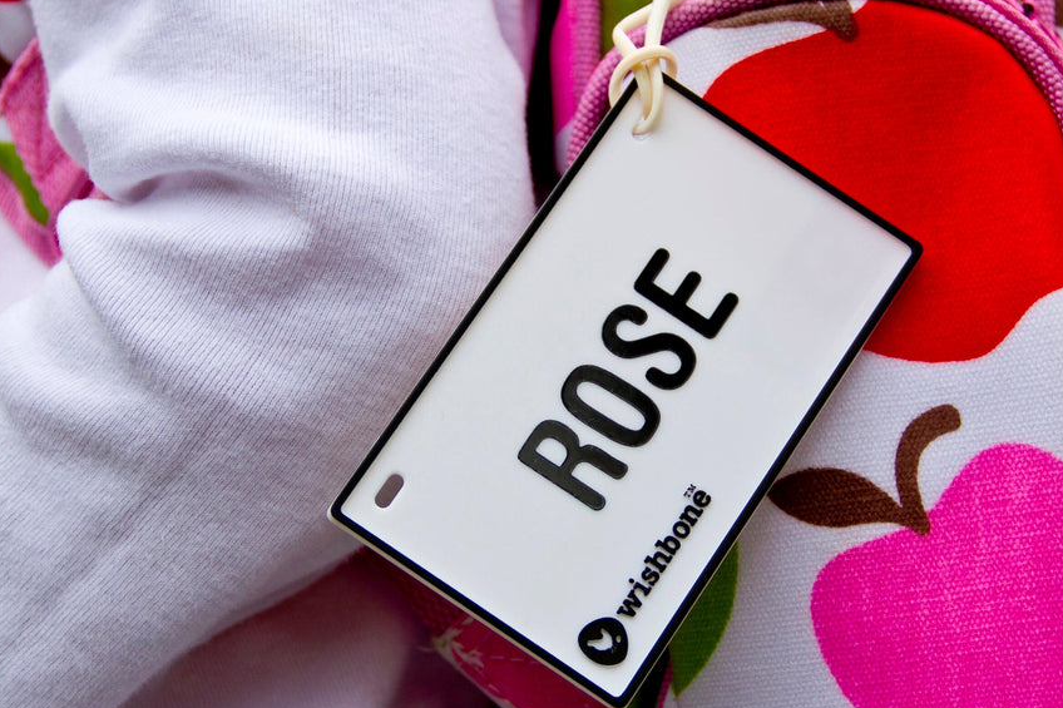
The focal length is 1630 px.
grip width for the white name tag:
2.2 inches.
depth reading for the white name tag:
10.6 inches.
